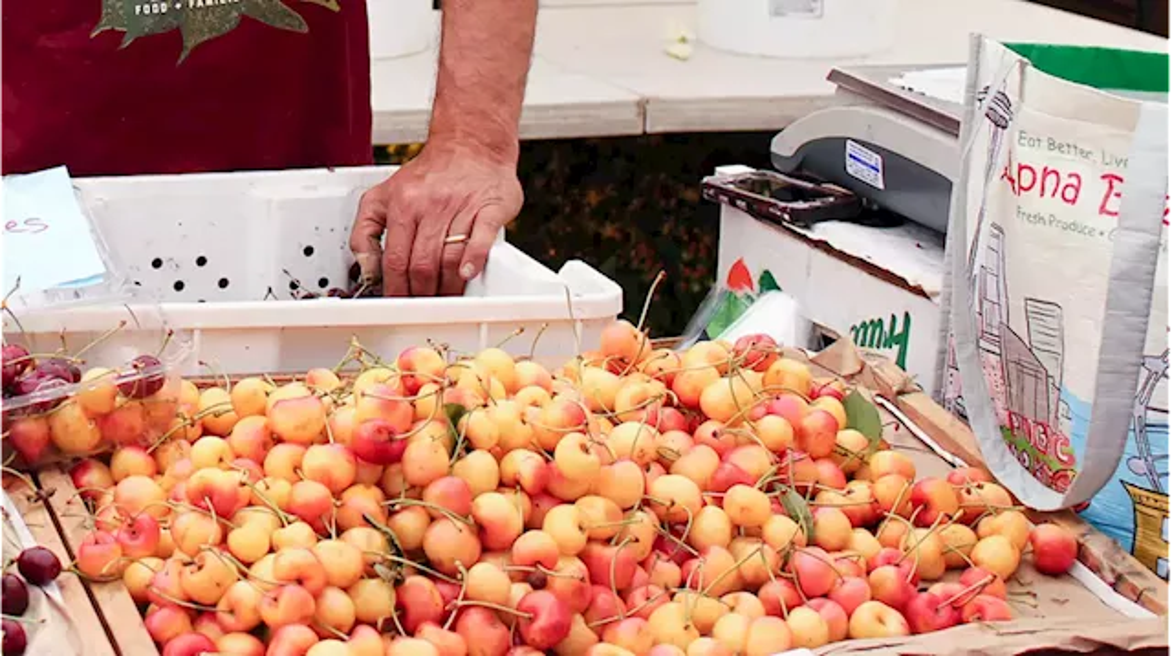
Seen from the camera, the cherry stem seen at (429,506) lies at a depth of 1.34 m.
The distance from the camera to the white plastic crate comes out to 1.82 m.
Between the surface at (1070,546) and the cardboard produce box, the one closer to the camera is the surface at (1070,546).
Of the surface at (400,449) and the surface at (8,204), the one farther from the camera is the surface at (8,204).
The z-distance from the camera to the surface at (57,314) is 1.53 m.
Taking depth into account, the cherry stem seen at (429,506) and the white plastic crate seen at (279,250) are 0.53 m apart.
